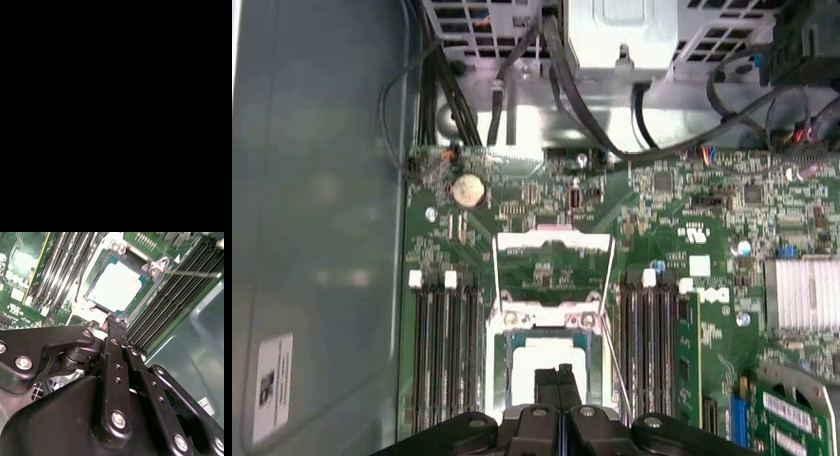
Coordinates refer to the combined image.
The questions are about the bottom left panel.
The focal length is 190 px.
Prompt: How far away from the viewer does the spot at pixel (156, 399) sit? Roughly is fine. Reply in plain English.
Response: The distance between the lens and the spot at pixel (156, 399) is 8 centimetres.

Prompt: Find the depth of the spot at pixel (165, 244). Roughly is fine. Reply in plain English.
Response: The spot at pixel (165, 244) has a depth from the camera of 18 centimetres.

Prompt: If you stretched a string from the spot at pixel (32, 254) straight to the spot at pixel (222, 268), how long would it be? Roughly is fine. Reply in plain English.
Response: The straight-line distance between the spot at pixel (32, 254) and the spot at pixel (222, 268) is 20 centimetres.

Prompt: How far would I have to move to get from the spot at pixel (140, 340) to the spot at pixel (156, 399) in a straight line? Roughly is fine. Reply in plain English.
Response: The 3D distance between the spot at pixel (140, 340) and the spot at pixel (156, 399) comes to 16 centimetres.

